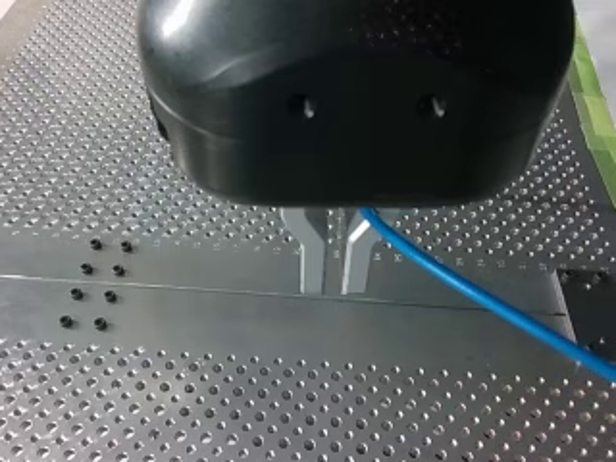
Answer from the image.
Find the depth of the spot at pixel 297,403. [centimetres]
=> Roughly 46.8 cm
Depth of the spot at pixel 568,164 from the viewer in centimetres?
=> Roughly 68.1 cm
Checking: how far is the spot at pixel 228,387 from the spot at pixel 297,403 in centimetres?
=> Roughly 5.8 cm
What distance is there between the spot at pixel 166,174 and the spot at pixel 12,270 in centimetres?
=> Roughly 18.6 cm
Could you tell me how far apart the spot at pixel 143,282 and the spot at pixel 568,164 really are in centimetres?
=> Roughly 48.7 cm
